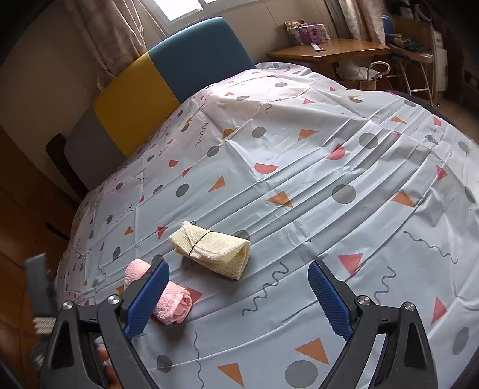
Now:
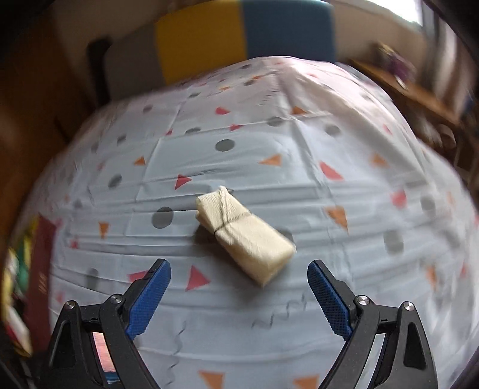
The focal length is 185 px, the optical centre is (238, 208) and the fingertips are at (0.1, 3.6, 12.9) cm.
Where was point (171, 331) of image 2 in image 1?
[189, 344]
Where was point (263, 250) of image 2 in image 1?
[223, 251]
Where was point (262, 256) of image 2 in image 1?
[221, 256]
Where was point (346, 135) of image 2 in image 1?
[271, 129]
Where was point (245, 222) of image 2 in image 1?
[206, 238]
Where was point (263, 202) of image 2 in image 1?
[219, 220]
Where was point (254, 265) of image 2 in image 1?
[224, 266]
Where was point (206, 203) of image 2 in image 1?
[175, 238]
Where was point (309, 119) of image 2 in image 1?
[237, 134]
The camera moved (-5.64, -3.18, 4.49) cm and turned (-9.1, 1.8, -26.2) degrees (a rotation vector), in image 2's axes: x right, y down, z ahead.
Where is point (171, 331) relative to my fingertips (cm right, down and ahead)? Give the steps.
Match in image 1: (189, 344)
Lens distortion: noticeable, but triangulation still works here
Corrected for the turn = (189, 344) rotated by (9.1, -1.8, 26.2) degrees = (142, 272)
Parallax in y = 272 - 331 = -59 px
Pixels from centre = 272 - 208 = 64 px
Depth = (focal length × move down - pixels from centre × move ahead) / parallax = (185 × (-3.18) - 64 × 4.49) / (-59) = (-588.3 - 287.36) / (-59) = -875.66 / (-59) = 14.8 cm
Right of the camera ≈ -6.8 cm
Down from the camera ≈ 12.6 cm
Offset = (right, down, depth) - fingertips = (-6.8, 12.6, 14.8) - (0.1, 3.6, 12.9) = (-6.9, 9.0, 1.9) cm
Is that point where the fingertips would close? no
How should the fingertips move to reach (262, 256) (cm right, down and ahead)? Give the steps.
Match in image 1: (221, 256)
Lens distortion: small
Corrected for the turn = (221, 256) rotated by (9.1, -1.8, 26.2) degrees = (203, 213)
Parallax in x = 203 - 262 = -59 px
Pixels from centre = 203 - 238 = -35 px
Depth = (focal length × move right - pixels from centre × move ahead) / parallax = (185 × (-5.64) - (-35) × 4.49) / (-59) = (-1043.4 - (-157.15)) / (-59) = -886.25 / (-59) = 15.0 cm
Right of the camera = (x - centre x) × depth / focal length = (262 - 238) × 15.0 / 185 = 1.9 cm
Down from the camera = (y - centre y) × depth / focal length = (256 - 208) × 15.0 / 185 = 3.9 cm
Offset = (right, down, depth) - fingertips = (1.9, 3.9, 15.0) - (0.1, 3.6, 12.9) = (1.8, 0.3, 2.1) cm
Is that point where the fingertips would close? no
